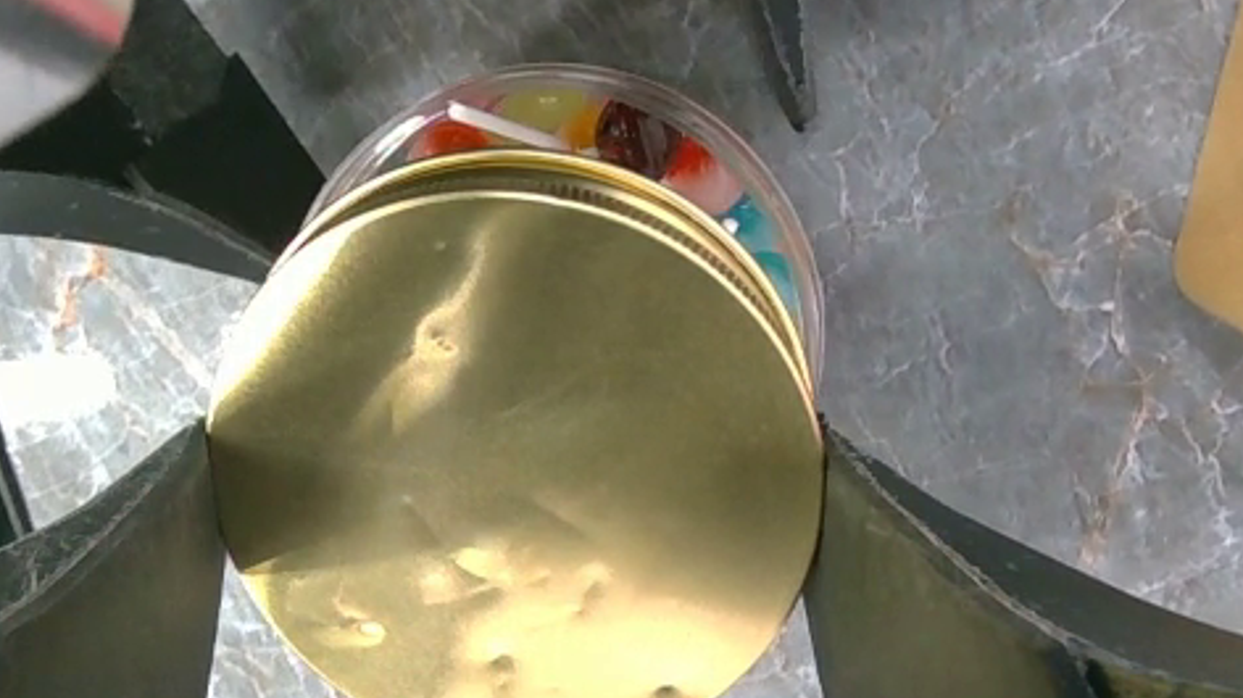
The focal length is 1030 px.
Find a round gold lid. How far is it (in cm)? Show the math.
Pixel: (520, 435)
Edges: (246, 317), (792, 603)
Size in pixels = √((792 - 246)² + (603 - 317)²) = 616 px
Physical size ≈ 7.9 cm
Distance = focal length × physical size / size in pixels = 1030 × 7.9 / 616 = 13.2 cm
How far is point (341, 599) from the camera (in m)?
0.14
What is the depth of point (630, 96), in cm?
16.5
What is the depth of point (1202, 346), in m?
0.20
